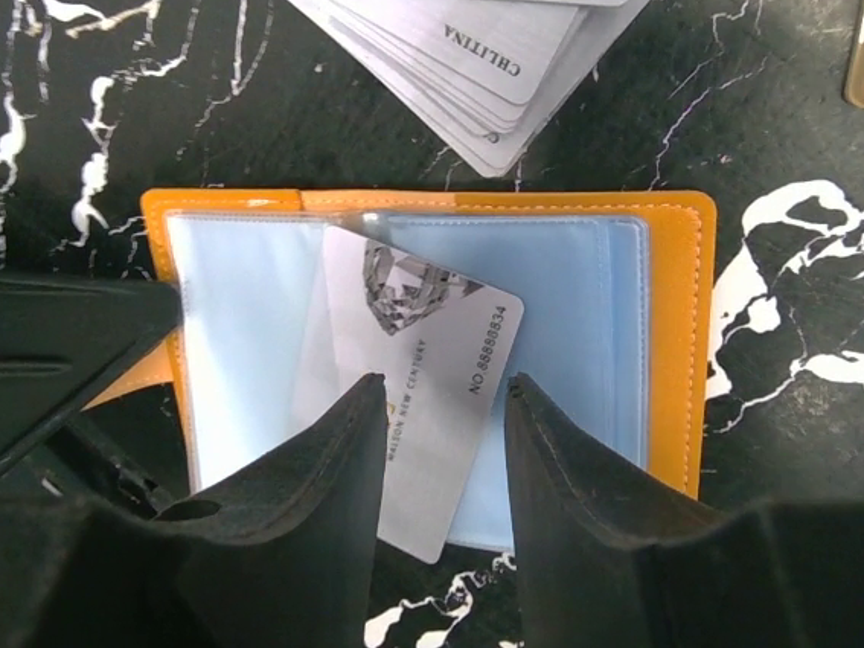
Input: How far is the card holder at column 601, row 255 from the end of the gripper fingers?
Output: 5cm
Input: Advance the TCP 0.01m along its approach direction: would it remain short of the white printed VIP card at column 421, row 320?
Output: yes
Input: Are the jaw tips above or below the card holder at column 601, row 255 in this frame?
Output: below
